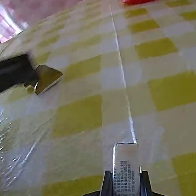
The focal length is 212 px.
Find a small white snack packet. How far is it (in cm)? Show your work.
Location: (126, 171)
Edge pixels: (112, 173), (140, 173)
Size in pixels = 140 - 112 = 28 px
Real size: about 1.5 cm
Depth = focal length * real size / size in pixels = 212 * 1.5 / 28 = 11.4 cm
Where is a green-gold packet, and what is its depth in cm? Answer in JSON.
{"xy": [47, 77], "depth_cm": 29.0}
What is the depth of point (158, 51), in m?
0.289
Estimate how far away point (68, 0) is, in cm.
101.1
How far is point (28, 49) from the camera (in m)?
0.495
